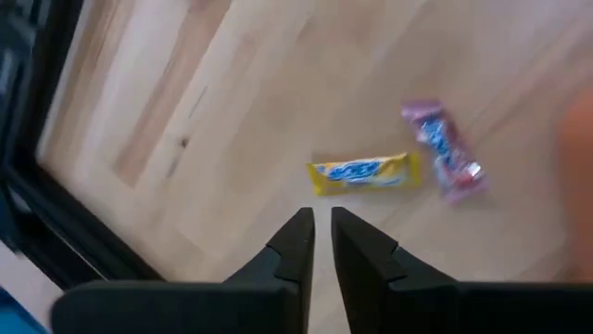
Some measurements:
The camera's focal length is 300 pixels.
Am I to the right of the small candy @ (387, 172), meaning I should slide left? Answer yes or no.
No
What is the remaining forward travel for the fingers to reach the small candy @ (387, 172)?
It's 6.3 cm.
